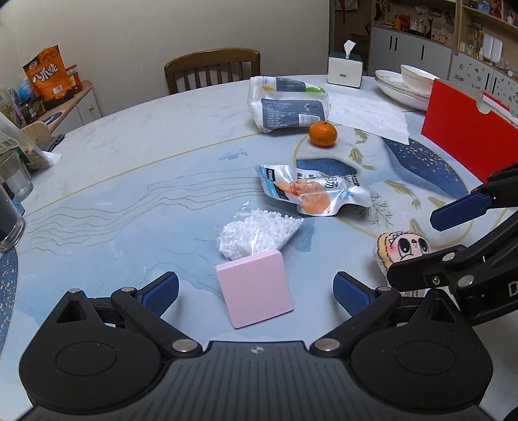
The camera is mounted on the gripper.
gripper aperture needed for the orange?
A: 37mm
B: 25mm
A: 37mm
Check which of the orange and the pink block is farther from the camera.
A: the orange
B: the pink block
A: the orange
